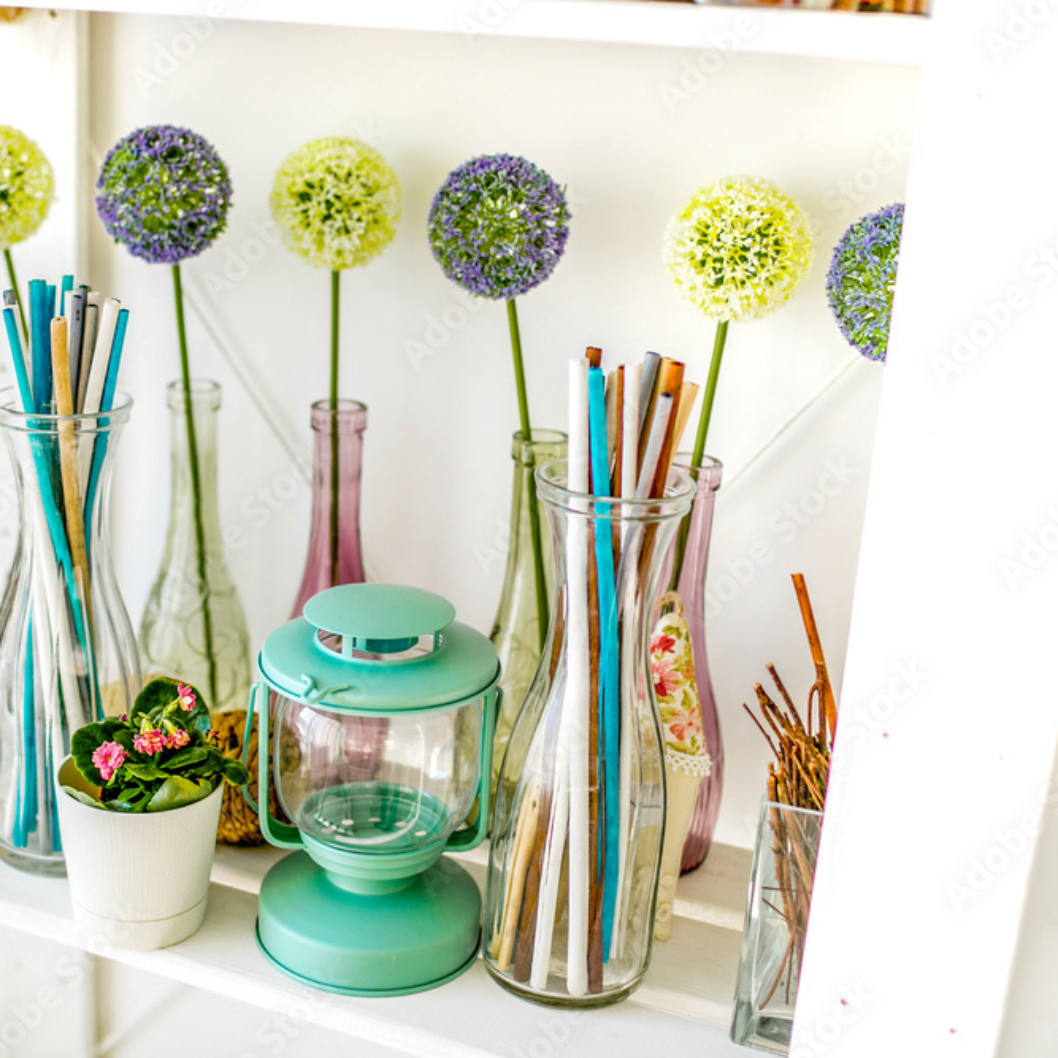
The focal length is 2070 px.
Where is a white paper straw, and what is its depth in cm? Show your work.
Location: (627, 649)
Endpoints: (613, 954), (632, 364)
Apparent span = sqrt((632 - 613)**2 + (954 - 364)**2) = 590 px
Real span ~ 28.5 cm
Distance from the camera = focal length * real span / apparent span = 2070 * 28.5 / 590 = 100.0 cm
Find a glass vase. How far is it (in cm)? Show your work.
Location: (584, 760)
Endpoints: (560, 1003), (613, 498)
Apparent span = sqrt((613 - 560)**2 + (1003 - 498)**2) = 508 px
Real span ~ 25.5 cm
Distance from the camera = focal length * real span / apparent span = 2070 * 25.5 / 508 = 103.9 cm
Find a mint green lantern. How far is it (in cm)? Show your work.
Location: (375, 787)
Endpoints: (368, 993), (381, 584)
Apparent span = sqrt((381 - 368)**2 + (993 - 584)**2) = 409 px
Real span ~ 21.4 cm
Distance from the camera = focal length * real span / apparent span = 2070 * 21.4 / 409 = 108.3 cm
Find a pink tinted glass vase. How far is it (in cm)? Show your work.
Location: (700, 659)
Endpoints: (687, 452), (703, 862)
Apparent span = sqrt((703 - 687)**2 + (862 - 452)**2) = 410 px
Real span ~ 22.3 cm
Distance from the camera = focal length * real span / apparent span = 2070 * 22.3 / 410 = 112.6 cm
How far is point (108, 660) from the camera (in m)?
1.168
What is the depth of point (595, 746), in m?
1.031
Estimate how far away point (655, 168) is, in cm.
115.5
